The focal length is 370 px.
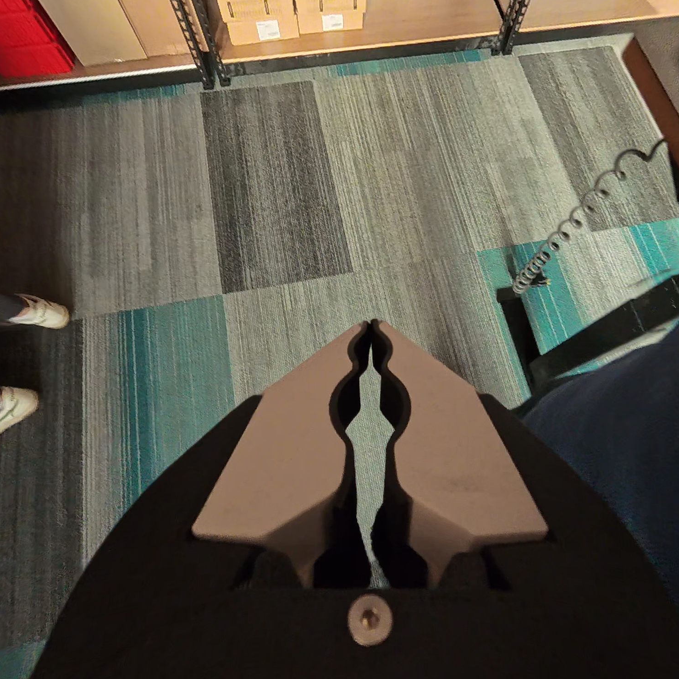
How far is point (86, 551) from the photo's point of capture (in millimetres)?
1074

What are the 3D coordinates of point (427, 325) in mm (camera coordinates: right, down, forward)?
(312, -41, 1245)

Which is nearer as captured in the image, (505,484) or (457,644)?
(457,644)

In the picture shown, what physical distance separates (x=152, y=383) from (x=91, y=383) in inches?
7.36

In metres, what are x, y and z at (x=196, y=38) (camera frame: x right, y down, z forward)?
(-0.511, -1.113, 1.524)

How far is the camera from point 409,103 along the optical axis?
5.184ft

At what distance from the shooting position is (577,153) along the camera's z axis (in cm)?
145.9

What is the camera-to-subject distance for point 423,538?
6.6 cm

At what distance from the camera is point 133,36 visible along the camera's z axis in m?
1.49

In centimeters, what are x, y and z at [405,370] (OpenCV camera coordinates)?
(2.0, 0.9, 10.3)

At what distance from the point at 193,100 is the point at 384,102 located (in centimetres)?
77.4

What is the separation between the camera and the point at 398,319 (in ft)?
4.12

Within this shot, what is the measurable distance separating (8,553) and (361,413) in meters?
1.06

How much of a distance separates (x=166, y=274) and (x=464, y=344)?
105.3cm

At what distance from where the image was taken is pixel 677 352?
0.17 meters

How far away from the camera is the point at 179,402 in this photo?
1.20 m

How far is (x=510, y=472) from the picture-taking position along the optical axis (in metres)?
0.07

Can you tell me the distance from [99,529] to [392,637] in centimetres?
134.8

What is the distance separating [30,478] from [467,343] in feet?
4.58
